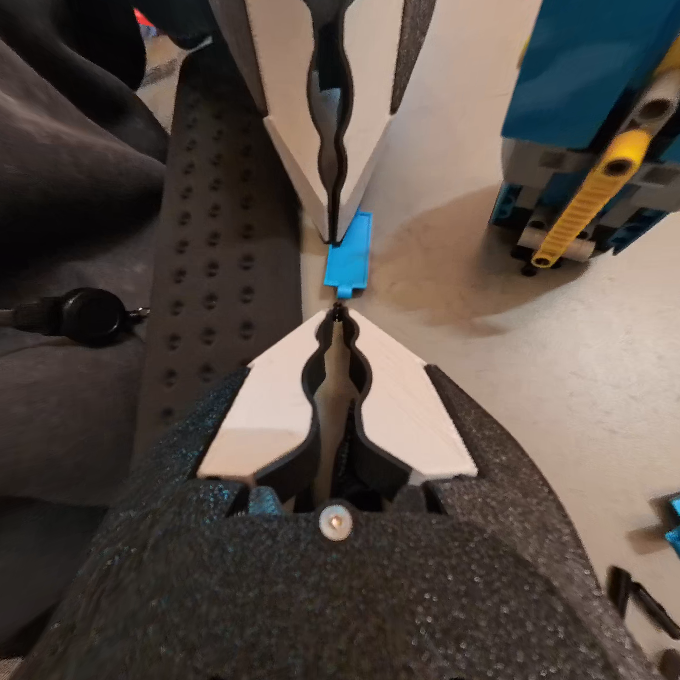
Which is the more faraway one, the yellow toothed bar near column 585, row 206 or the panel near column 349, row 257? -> The panel
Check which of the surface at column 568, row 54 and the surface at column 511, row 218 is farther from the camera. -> The surface at column 511, row 218
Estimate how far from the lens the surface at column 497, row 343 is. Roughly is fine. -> About 141 mm
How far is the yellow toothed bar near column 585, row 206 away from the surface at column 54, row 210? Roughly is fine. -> About 252 mm
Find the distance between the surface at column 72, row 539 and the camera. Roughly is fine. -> About 147 mm
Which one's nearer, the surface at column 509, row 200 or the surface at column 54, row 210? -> The surface at column 509, row 200
